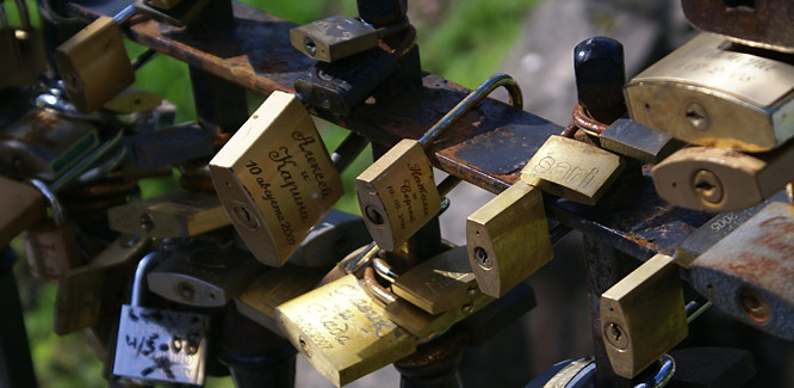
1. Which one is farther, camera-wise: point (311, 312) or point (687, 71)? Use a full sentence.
Ranking point (311, 312) and point (687, 71) by depth, the farther comes out as point (311, 312).
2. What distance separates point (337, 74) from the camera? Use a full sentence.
Point (337, 74) has a depth from the camera of 25.2 in.
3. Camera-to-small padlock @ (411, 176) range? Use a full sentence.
The z-distance from the camera to the small padlock @ (411, 176) is 23.6 in.
